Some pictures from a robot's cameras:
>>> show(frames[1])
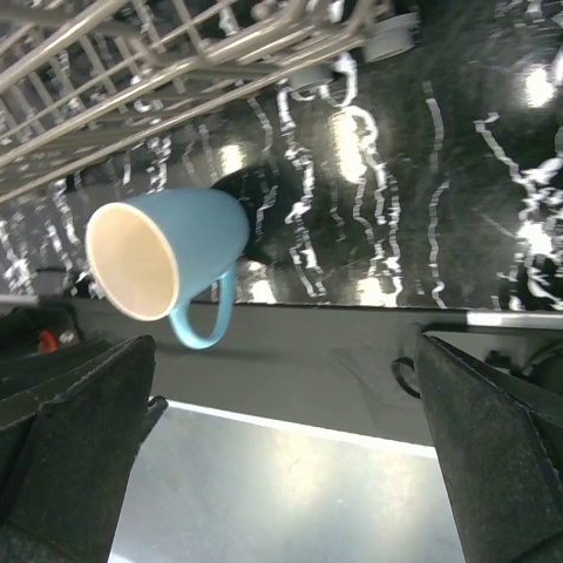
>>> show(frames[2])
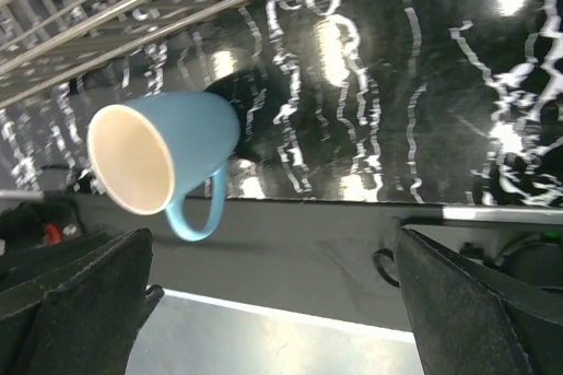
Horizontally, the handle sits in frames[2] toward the left.
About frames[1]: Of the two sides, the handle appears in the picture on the left.
